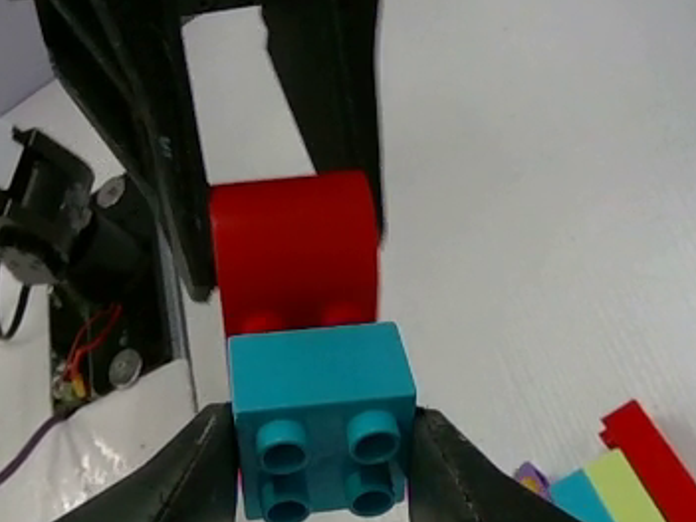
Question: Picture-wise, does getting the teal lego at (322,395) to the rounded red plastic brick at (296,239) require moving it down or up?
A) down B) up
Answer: B)

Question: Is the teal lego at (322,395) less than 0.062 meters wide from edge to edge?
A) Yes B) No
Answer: A)

